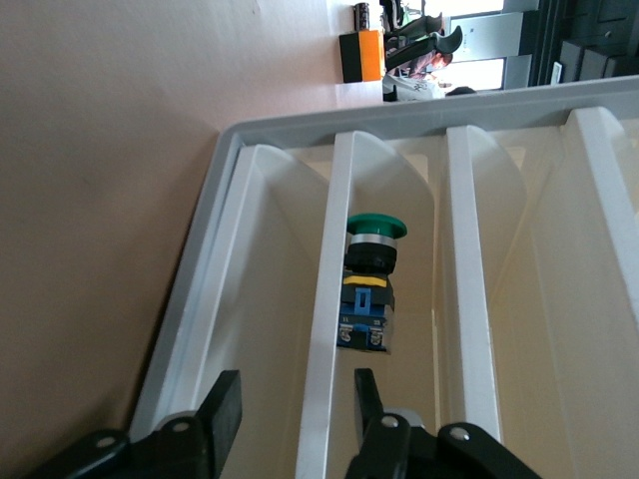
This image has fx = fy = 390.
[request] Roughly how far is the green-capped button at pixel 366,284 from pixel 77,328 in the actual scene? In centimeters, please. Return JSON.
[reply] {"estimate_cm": 13.5}
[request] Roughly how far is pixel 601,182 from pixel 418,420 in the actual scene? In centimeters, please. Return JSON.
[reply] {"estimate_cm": 19.0}
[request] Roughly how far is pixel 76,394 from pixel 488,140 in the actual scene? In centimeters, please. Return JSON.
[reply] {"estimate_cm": 24.4}
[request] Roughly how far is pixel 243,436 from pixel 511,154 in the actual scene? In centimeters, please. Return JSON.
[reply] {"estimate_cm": 23.7}
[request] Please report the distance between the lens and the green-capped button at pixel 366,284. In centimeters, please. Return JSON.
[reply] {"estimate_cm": 21.0}
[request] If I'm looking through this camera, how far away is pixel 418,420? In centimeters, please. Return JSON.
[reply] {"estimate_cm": 27.3}
